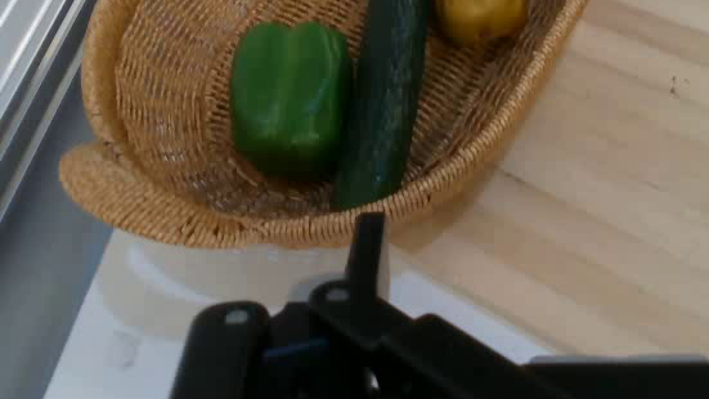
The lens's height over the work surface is forty-one centimetres.
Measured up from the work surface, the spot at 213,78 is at two centimetres.
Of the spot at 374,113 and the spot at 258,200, the spot at 258,200 is lower.
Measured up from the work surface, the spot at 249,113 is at seven centimetres.
